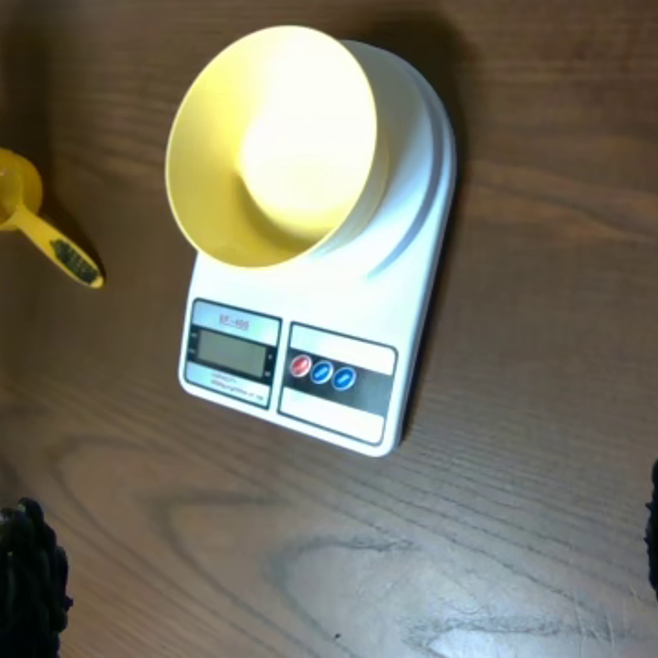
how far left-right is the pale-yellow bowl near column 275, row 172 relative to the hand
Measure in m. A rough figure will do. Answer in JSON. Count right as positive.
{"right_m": -0.03}
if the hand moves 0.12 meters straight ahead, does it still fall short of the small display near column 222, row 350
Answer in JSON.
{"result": true}
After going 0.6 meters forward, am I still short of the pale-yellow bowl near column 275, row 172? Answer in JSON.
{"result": false}
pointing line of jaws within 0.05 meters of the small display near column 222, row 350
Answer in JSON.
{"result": false}
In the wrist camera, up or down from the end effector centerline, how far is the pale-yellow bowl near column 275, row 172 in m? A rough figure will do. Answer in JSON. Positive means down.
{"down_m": -0.01}
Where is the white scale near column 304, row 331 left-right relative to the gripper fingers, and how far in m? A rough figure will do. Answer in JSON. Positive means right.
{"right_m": -0.02}
